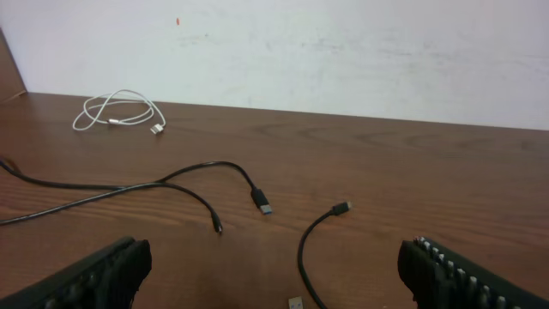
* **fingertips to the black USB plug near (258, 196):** 26.4 cm.
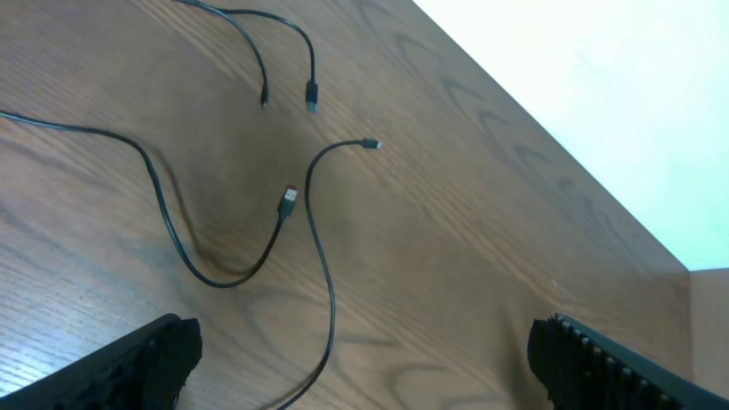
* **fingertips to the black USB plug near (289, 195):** 35.1 cm.
